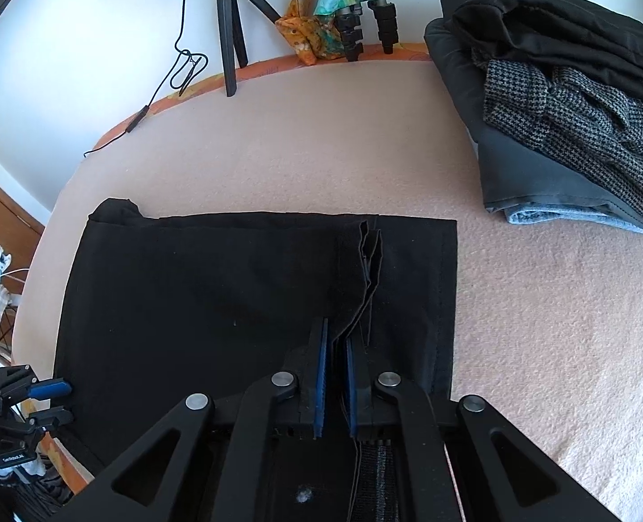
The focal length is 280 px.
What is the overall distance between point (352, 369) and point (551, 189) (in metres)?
0.12

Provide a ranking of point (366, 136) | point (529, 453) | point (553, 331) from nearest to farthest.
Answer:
point (529, 453) → point (553, 331) → point (366, 136)

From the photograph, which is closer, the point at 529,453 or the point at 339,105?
the point at 529,453

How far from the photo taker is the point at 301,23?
246 mm

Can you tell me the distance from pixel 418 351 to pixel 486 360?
4.0 centimetres

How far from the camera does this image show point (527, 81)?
7.8 cm

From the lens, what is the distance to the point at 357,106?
22.5 centimetres

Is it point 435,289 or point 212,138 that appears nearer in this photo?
point 435,289

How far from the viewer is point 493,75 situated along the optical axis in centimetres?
8.7

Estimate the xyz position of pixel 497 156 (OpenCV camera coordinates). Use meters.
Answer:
(0.085, -0.051, 0.107)

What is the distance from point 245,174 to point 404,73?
0.673 ft

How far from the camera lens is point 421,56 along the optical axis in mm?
260

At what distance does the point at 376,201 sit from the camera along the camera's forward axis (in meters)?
0.17

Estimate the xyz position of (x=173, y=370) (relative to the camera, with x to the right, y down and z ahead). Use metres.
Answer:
(-0.087, 0.064, 0.136)

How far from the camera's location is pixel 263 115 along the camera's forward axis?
255 millimetres

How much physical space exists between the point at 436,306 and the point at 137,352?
186mm

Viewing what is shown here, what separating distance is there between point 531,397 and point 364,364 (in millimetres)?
100

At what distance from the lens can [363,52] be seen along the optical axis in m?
0.29

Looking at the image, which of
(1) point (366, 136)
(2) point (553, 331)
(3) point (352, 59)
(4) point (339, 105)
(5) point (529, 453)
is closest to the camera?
(5) point (529, 453)

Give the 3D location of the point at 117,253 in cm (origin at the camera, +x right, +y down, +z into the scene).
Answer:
(-17.0, -0.5, 18.3)

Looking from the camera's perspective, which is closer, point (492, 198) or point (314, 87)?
point (492, 198)

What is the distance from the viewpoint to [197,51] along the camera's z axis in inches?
12.77

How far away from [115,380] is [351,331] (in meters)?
0.18
